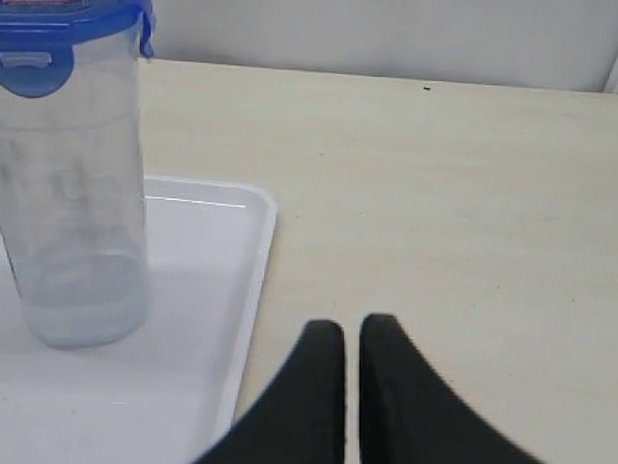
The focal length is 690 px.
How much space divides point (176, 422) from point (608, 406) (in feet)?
0.728

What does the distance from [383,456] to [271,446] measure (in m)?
0.017

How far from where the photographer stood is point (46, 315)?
14.46 inches

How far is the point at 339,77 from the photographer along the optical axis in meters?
0.690

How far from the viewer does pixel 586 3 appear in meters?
0.638

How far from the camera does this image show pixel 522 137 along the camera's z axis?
0.604m

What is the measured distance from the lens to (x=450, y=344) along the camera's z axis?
1.283 feet

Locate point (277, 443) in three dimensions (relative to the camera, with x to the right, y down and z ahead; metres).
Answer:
(-0.003, 0.023, 0.076)

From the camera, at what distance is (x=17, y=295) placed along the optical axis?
1.322ft

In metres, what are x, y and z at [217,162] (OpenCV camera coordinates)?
(-0.072, -0.054, 0.538)

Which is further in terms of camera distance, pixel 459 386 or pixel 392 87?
pixel 392 87

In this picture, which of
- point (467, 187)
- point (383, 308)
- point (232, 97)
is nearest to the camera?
point (383, 308)

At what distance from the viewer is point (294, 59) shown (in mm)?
703

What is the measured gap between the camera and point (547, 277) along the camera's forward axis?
447 mm

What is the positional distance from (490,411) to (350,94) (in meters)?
0.381

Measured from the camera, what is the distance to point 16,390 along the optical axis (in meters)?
0.349

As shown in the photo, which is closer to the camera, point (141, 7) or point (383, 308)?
point (141, 7)

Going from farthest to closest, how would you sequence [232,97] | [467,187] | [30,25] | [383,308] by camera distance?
[232,97] > [467,187] > [383,308] > [30,25]

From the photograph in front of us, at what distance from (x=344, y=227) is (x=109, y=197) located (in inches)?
7.63

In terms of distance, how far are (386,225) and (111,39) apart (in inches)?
10.16

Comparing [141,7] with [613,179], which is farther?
[613,179]

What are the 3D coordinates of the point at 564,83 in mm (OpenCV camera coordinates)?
(258, -150, 688)

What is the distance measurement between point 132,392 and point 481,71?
0.490 m
